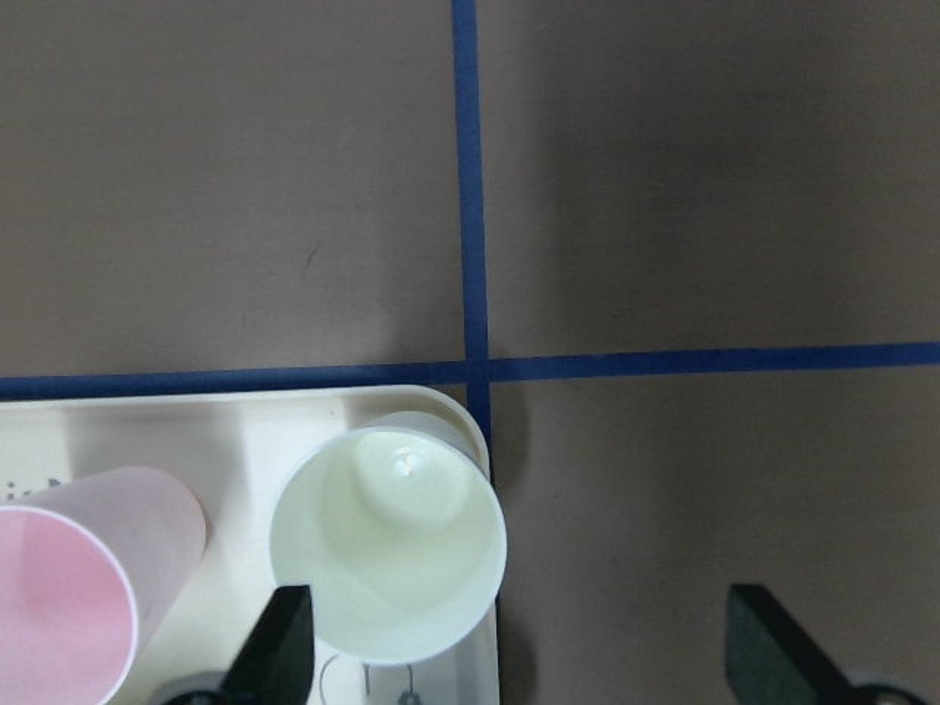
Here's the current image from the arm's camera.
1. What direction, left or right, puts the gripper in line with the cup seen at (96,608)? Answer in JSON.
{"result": "left"}
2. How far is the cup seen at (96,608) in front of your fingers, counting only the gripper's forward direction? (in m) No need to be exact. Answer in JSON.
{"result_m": 0.11}
